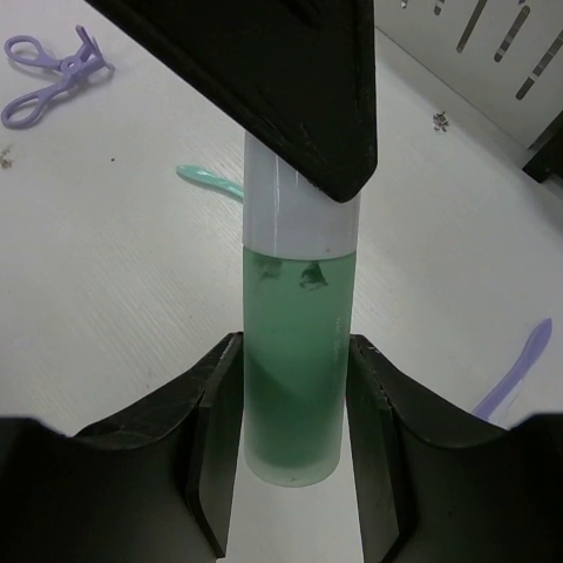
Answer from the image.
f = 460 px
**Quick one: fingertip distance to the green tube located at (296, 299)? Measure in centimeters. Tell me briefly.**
Close to 3.3 cm.

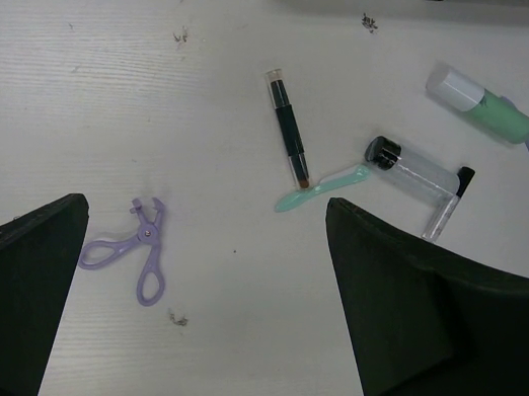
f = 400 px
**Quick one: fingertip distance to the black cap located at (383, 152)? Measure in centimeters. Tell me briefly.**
Close to 28.3 cm.

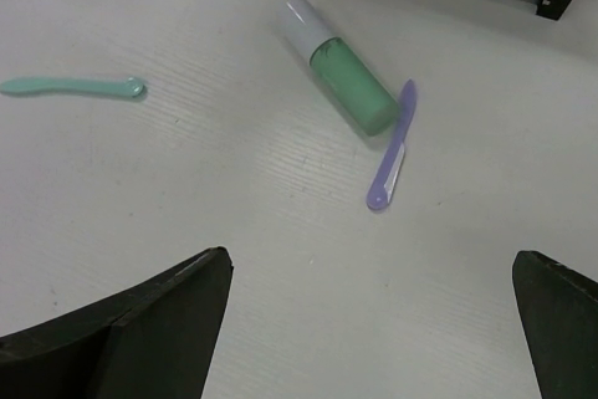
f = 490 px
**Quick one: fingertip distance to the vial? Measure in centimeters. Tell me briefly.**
Close to 21.2 cm.

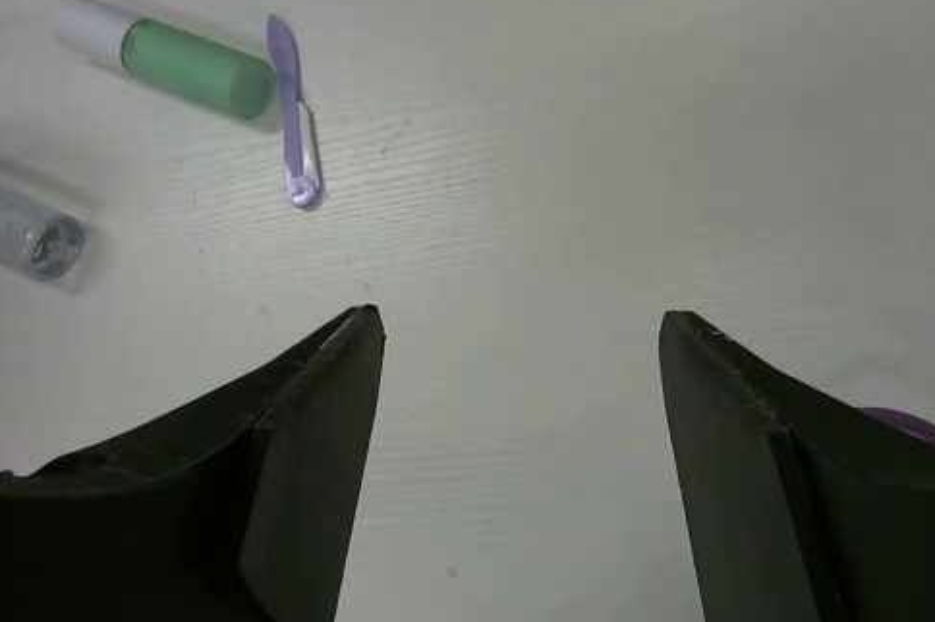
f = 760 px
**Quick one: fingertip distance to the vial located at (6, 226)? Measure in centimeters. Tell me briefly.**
Close to 32.5 cm.

